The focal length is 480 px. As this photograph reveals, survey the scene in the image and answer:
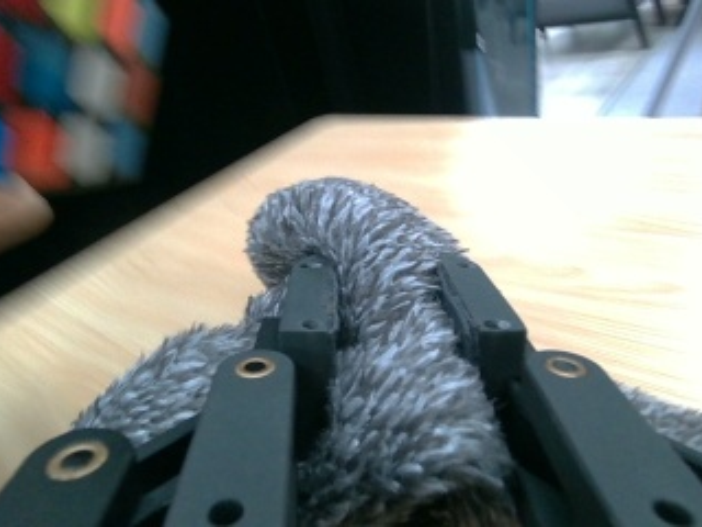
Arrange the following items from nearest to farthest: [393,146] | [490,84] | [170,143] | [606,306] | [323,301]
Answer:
[323,301] → [606,306] → [393,146] → [170,143] → [490,84]

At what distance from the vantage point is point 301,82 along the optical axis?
1.417 m

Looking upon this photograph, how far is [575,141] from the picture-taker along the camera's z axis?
42.9 cm

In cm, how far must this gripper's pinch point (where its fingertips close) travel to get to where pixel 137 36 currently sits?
9.5

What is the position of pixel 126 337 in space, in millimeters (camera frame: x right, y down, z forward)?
(-162, 53, 341)

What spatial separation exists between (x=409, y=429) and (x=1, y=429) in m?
0.324

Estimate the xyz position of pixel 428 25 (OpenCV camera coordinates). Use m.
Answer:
(0.211, -0.646, 1.292)

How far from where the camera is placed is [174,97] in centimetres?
110.0

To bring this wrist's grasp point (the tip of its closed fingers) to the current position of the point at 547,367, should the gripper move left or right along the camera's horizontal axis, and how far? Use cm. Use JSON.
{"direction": "right", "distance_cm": 2.2}

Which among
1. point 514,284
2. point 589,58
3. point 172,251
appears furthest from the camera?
point 589,58

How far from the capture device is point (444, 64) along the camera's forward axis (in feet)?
4.469

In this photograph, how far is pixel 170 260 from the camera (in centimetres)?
42.7

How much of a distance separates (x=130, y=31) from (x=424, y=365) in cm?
11.5

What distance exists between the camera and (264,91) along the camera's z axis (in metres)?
1.319

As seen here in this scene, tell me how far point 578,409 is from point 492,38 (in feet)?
6.206

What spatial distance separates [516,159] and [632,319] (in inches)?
8.70

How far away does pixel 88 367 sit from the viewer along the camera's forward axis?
0.320 m

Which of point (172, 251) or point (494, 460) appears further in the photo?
point (172, 251)

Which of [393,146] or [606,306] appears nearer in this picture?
[606,306]

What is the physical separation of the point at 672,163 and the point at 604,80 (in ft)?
7.827

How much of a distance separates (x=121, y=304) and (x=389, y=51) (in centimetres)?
120.5

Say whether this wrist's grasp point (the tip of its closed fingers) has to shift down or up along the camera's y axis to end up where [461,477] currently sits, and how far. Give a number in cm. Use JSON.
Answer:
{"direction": "down", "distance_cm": 2.2}

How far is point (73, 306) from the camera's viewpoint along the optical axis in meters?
0.400

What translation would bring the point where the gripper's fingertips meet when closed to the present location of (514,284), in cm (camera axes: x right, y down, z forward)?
(9.1, 0.6, 17.5)

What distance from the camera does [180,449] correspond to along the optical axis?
0.221 feet

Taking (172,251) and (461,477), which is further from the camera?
(172,251)

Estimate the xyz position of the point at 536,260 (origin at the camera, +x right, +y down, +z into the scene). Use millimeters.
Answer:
(116, -2, 301)
